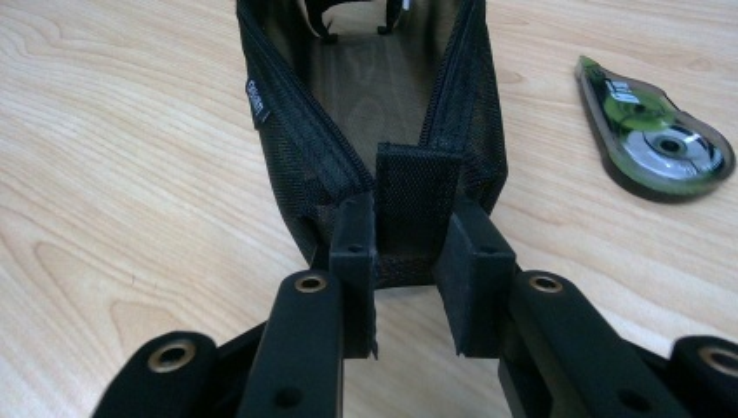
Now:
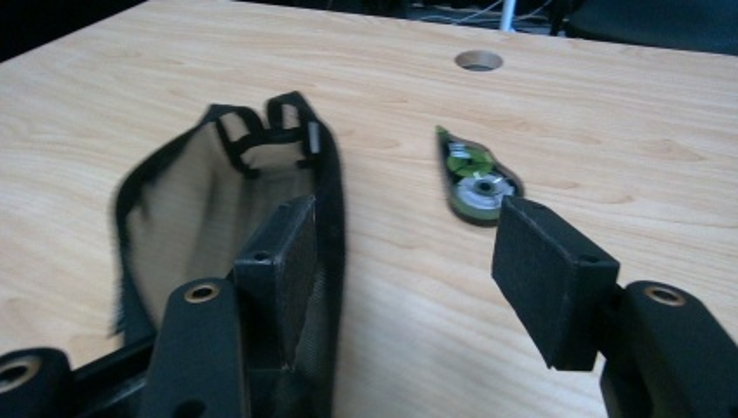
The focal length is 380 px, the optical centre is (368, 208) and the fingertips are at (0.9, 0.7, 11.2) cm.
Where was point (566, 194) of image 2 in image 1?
out of view
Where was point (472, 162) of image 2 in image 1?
[644, 110]
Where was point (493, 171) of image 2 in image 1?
[677, 124]
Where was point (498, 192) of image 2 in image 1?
[695, 156]
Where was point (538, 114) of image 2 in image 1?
[721, 48]
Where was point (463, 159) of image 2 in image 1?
[629, 105]
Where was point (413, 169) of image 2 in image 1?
[547, 114]
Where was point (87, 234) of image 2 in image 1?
[127, 167]
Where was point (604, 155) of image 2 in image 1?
out of view
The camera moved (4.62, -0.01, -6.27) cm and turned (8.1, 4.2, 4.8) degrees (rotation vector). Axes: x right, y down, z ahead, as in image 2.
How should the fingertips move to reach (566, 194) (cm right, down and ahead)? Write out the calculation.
In image 1: out of view, so can't triangulate
Estimated depth ≈ 25.5 cm
Right of the camera = (x − centre x) × depth / focal length = (566 − 368) × 25.5 / 380 = 13.3 cm
Down from the camera = (y − centre y) × depth / focal length = (194 − 208) × 25.5 / 380 = -0.9 cm
Offset = (right, down, depth) − fingertips = (13.3, -0.9, 25.5) − (0.9, 0.7, 11.2) = (12.4, -1.6, 14.3) cm
If I closed now, would that point be between the fingertips? no
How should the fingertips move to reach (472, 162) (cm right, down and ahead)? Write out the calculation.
In image 1: (644, 110)
Lens distortion: small
Corrected for the turn = (644, 110) rotated by (-8.1, -4.2, -4.8) degrees = (590, 149)
Disparity in x = 590 − 472 = 118 px
Pixels from centre = 590 − 368 = 222 px
Depth = (focal length × move right − pixels from centre × move ahead) / disparity = (380 × 4.62 − 222 × (-6.27)) / 118 = (1755.6 − (-1391.94)) / 118 = 3147.54 / 118 = 26.7 cm
Right of the camera = (x − centre x) × depth / focal length = (472 − 368) × 26.7 / 380 = 7.3 cm
Down from the camera = (y − centre y) × depth / focal length = (162 − 208) × 26.7 / 380 = -3.2 cm
Offset = (right, down, depth) − fingertips = (7.3, -3.2, 26.7) − (0.9, 0.7, 11.2) = (6.4, -3.9, 15.5) cm
If I closed now, would that point be between the fingertips? no
